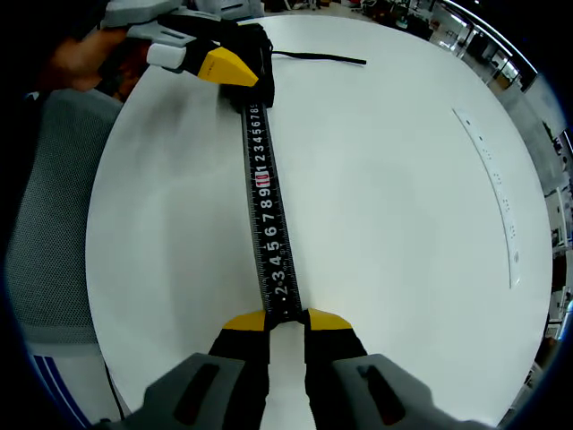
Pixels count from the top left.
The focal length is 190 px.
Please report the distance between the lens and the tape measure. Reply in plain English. Around 11.7 cm.
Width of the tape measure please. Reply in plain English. It measures about 2.2 cm.
